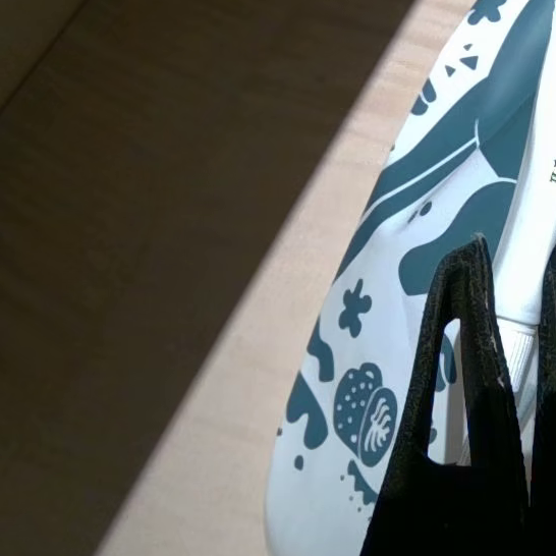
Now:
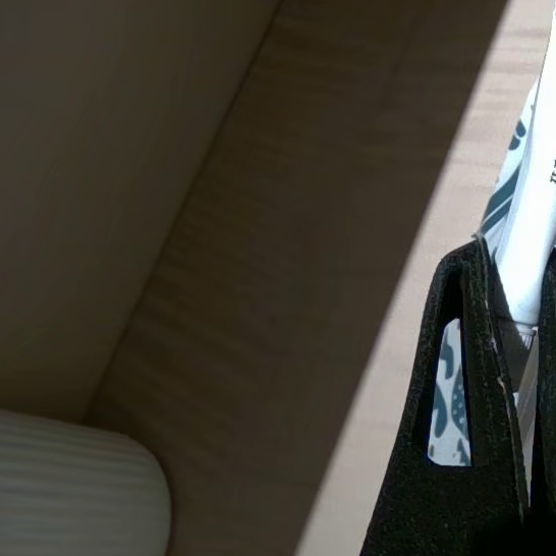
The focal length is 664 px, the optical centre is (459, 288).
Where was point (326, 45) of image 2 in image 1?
out of view
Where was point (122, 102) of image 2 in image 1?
out of view
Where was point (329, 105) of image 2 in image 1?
[208, 35]
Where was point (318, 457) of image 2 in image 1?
[133, 455]
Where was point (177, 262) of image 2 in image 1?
out of view
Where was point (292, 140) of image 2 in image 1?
[155, 66]
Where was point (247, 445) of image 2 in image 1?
[40, 429]
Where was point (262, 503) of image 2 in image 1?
[49, 505]
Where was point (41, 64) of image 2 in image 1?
out of view
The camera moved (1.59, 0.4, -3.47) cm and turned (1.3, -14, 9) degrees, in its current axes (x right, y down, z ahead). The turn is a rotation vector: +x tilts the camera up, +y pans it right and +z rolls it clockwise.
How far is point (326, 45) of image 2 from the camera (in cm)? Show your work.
Match in image 1: out of view, so can't triangulate
Depth by eye ≈ 37.9 cm
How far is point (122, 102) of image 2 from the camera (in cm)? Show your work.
Match in image 1: out of view, so can't triangulate
Depth by eye ≈ 33.5 cm
